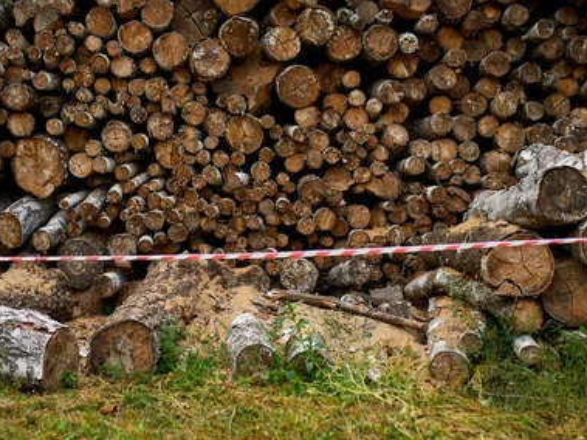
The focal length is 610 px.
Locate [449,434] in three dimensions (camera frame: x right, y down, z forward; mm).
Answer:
(812, 1119, 3174)

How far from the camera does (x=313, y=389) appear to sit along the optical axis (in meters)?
3.70

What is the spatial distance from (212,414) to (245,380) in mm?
484

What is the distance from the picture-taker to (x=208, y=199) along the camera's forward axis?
5.93 metres

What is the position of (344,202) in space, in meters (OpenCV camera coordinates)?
(0.50, -0.17, 6.11)

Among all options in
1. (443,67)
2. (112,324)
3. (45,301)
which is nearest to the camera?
(112,324)

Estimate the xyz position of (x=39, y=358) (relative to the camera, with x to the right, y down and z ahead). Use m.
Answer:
(-1.63, 0.89, 3.74)

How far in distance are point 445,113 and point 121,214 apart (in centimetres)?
332

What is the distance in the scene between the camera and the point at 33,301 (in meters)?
4.97

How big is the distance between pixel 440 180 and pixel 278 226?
168 cm

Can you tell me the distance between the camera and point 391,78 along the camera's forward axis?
6095mm

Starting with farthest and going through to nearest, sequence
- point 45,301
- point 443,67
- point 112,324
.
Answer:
point 443,67
point 45,301
point 112,324

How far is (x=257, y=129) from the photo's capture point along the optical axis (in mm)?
5815

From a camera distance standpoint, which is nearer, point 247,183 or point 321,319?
point 321,319

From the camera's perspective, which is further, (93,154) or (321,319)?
(93,154)

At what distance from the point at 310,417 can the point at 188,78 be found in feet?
12.0

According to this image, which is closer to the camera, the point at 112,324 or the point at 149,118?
the point at 112,324

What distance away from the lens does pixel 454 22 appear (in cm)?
600

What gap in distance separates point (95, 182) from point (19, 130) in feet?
2.81

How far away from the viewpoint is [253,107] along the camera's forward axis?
5.88 m

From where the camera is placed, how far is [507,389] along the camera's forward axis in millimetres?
3817

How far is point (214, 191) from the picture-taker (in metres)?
5.99

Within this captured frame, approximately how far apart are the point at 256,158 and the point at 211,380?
2.75 meters
